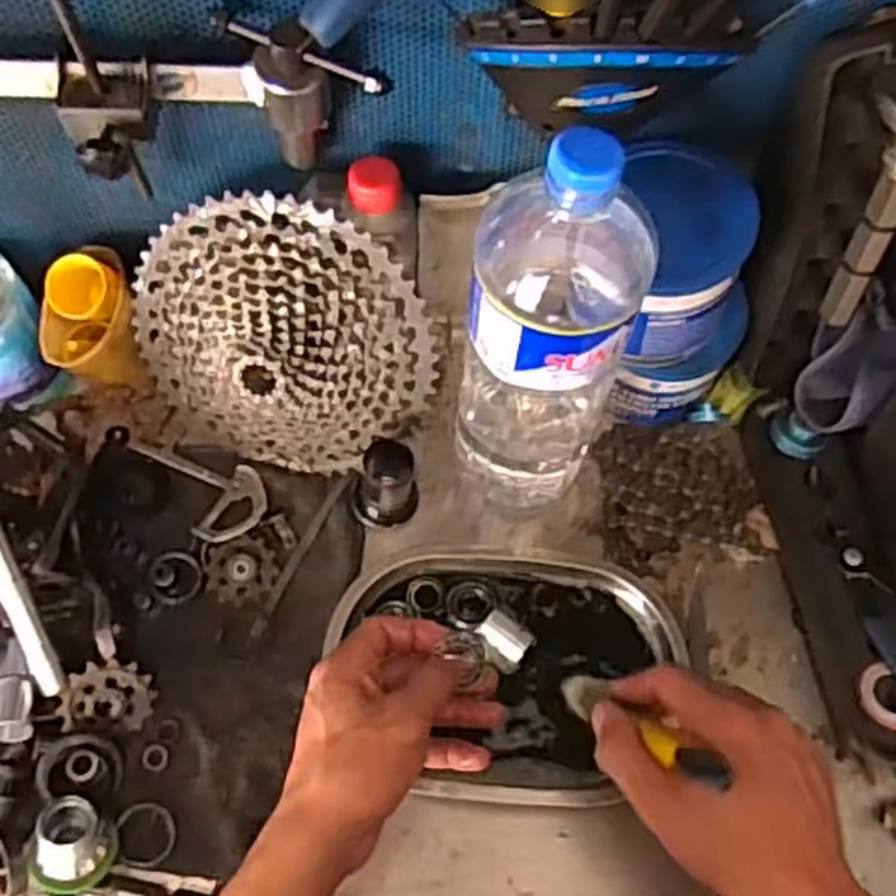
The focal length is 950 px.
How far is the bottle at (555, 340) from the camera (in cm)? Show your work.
Edge pixels: (617, 138), (486, 498)
Actual size ≈ 21.8 cm
Apparent size = √((617 - 486)² + (498 - 138)²) = 383 px
Depth = focal length × actual size / apparent size = 950 × 21.8 / 383 = 54.1 cm
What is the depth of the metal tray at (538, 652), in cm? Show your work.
Edge pixels: (322, 650), (687, 650)
Actual size ≈ 22.9 cm
Apparent size = 687 - 322 = 365 px
Depth = focal length × actual size / apparent size = 950 × 22.9 / 365 = 59.6 cm
